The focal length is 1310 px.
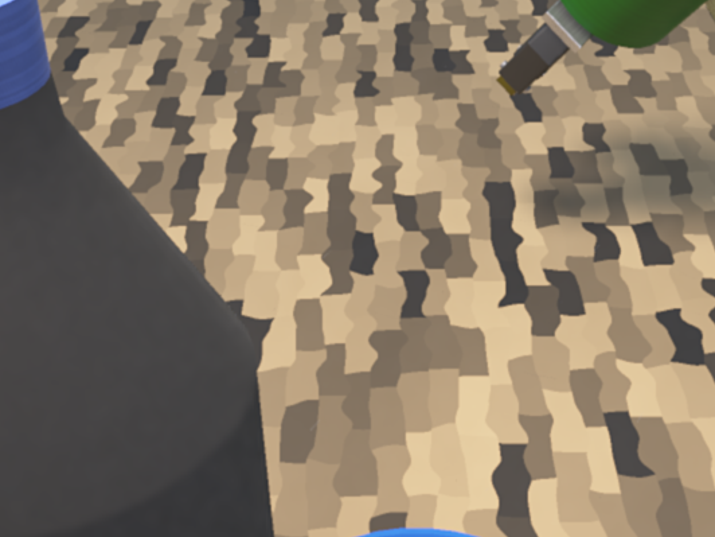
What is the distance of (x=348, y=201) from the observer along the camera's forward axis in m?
0.786

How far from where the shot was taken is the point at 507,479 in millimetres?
570

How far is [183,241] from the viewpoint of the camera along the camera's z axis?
2.472 feet

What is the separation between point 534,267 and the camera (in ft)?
2.347

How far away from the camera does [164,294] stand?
234 millimetres

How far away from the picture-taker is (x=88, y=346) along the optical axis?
220 millimetres

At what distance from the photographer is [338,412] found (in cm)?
61.5

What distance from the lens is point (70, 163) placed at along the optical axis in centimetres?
22.4

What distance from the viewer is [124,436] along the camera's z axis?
0.731 feet
